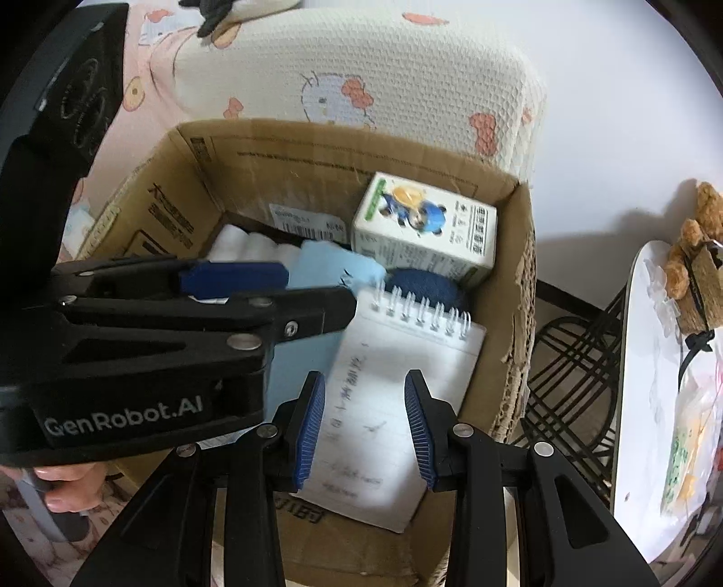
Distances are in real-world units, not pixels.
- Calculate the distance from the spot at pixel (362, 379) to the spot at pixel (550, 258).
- 66.7 centimeters
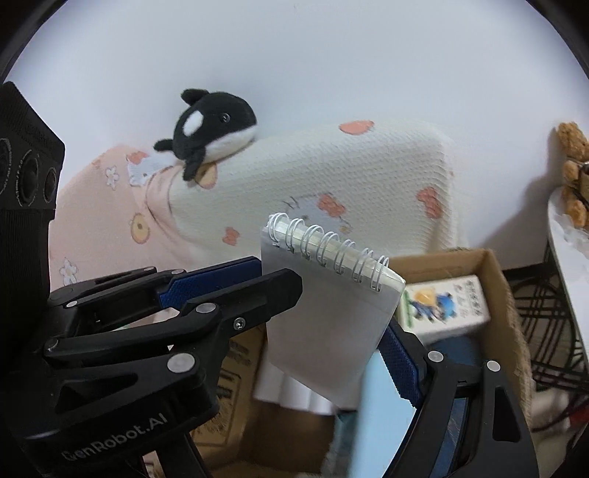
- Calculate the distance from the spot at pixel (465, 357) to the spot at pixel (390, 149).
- 26.8 centimeters
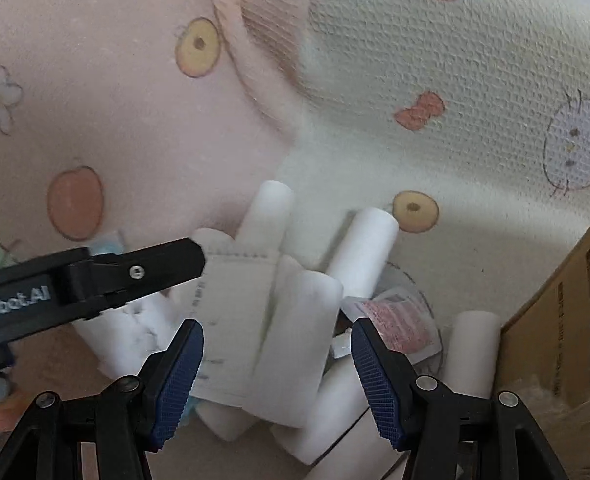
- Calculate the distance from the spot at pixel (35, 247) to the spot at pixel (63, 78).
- 15.5 centimeters
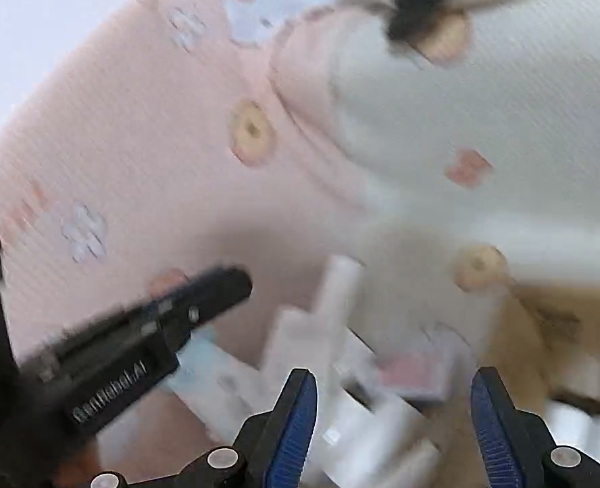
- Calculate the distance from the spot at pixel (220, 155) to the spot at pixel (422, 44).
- 26.7 centimeters
